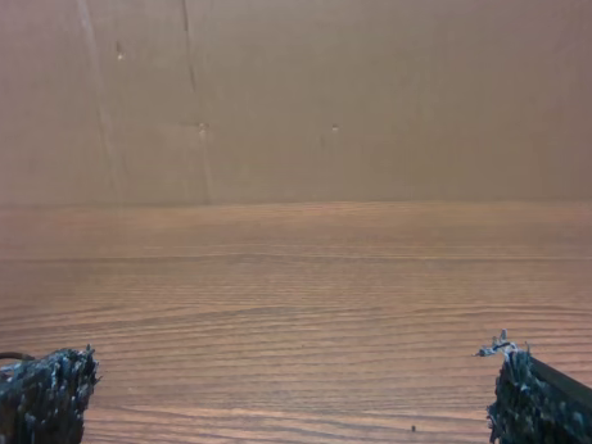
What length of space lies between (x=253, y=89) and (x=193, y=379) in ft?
1.289

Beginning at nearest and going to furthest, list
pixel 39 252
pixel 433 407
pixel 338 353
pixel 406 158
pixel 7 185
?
pixel 433 407
pixel 338 353
pixel 39 252
pixel 406 158
pixel 7 185

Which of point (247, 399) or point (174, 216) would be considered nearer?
point (247, 399)

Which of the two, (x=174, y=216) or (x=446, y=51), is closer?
(x=446, y=51)

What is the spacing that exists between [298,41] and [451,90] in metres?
0.215

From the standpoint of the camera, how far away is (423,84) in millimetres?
557

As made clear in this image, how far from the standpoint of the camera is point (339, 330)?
37.7 centimetres

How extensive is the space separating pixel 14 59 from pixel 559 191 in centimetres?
80.3

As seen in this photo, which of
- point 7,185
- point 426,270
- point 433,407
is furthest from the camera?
point 7,185

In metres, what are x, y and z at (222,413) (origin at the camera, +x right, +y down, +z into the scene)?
(-0.053, 0.139, 0.302)

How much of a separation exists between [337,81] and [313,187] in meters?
0.158

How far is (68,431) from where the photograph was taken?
86 mm

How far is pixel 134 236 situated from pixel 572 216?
591 mm

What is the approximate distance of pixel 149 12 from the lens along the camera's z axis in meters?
0.539

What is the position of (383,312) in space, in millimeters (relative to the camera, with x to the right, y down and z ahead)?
(83, 86, 396)

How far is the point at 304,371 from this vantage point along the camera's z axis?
1.098 ft

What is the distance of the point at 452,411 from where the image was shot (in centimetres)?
29.3

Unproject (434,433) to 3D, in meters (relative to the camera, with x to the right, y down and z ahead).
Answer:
(0.094, 0.143, 0.280)

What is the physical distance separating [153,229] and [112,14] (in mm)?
288

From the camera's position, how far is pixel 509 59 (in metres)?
0.536

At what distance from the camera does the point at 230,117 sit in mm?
593

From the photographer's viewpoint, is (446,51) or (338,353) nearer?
(338,353)

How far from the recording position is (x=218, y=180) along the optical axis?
63.7 cm
